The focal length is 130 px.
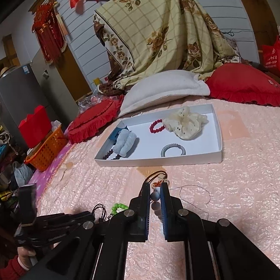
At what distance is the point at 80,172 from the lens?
1.368ft

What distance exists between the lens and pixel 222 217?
0.484 feet

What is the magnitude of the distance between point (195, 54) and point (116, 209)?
1.05 m

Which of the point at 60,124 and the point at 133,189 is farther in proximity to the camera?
the point at 60,124

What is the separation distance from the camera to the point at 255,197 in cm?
13.9

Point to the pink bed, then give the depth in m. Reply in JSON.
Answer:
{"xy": [247, 183], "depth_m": 0.166}

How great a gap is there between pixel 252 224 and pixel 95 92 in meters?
1.32

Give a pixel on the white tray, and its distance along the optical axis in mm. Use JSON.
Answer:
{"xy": [161, 160], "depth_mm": 277}

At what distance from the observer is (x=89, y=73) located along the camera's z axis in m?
1.30

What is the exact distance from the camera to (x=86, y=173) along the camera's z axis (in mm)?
395

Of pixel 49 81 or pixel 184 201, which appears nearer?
pixel 184 201

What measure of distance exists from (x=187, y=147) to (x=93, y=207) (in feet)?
0.89

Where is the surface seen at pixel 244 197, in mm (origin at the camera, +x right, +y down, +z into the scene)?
(169, 91, 152)

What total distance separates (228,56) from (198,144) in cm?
95.6

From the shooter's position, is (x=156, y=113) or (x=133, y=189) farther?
(x=156, y=113)

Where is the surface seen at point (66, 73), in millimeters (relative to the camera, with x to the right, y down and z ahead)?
(-923, -838, 1322)

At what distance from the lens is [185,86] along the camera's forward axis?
0.46m

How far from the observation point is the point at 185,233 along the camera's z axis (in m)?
0.06

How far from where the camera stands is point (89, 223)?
0.210 feet
